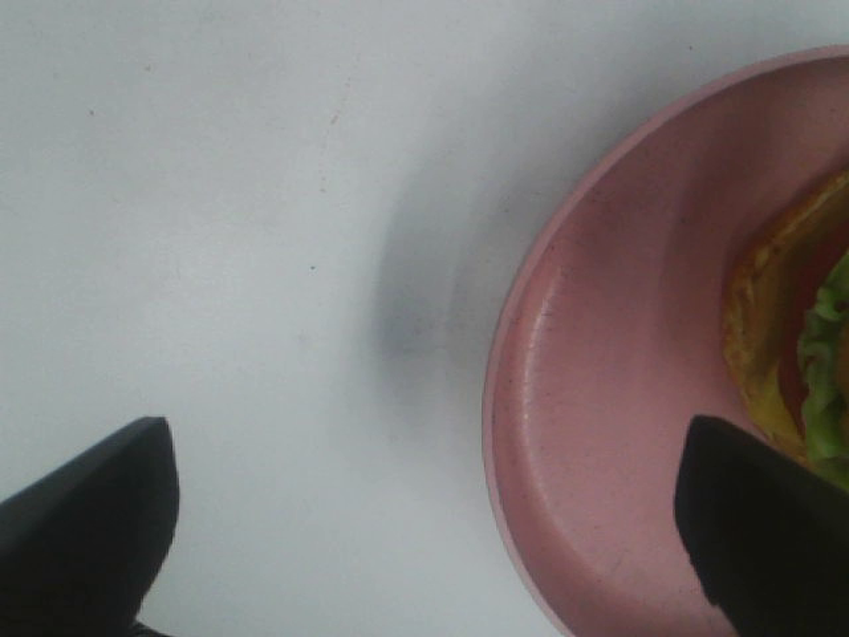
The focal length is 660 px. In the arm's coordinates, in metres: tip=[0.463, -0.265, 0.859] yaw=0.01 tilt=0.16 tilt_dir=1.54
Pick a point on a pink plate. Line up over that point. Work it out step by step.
Pink plate: pixel (605, 358)
Going straight down, the gripper lands at: (416, 328)
Error right in the picture ≈ 0.063 m
Error up in the picture ≈ -0.010 m
Picture right, in the arm's axes = (cos(yaw), sin(yaw)) = (cos(0.01), sin(0.01)) = (1.000, 0.010)
Picture up, in the arm's axes = (-sin(yaw), cos(yaw)) = (-0.010, 1.000)
Move = error right · picture right + error up · picture up = 0.063 · (1.000, 0.010) + (-0.010) · (-0.010, 1.000) = (0.063, -0.009) m
Goal = tip + move = (0.463, -0.265) + (0.063, -0.009) = (0.526, -0.274) m
Length of the move = √(0.063² + (-0.009)²) = 0.064 m
Lined up before the move (within 0.02 m)? 0.064 ≥ 0.02, so no
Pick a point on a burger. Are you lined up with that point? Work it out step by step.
Burger: pixel (785, 301)
Going straight down, the gripper lands at: (416, 328)
Error right in the picture ≈ 0.101 m
Error up in the picture ≈ 0.017 m
Picture right, in the arm's axes = (cos(yaw), sin(yaw)) = (cos(0.01), sin(0.01)) = (1.000, 0.010)
Picture up, in the arm's axes = (-sin(yaw), cos(yaw)) = (-0.010, 1.000)
Move = error right · picture right + error up · picture up = 0.101 · (1.000, 0.010) + 0.017 · (-0.010, 1.000) = (0.101, 0.018) m
Goal = tip + move = (0.463, -0.265) + (0.101, 0.018) = (0.564, -0.247) m
Length of the move = √(0.101² + 0.018²) = 0.103 m
Lined up (within 0.02 m)? 0.103 ≥ 0.02, so no
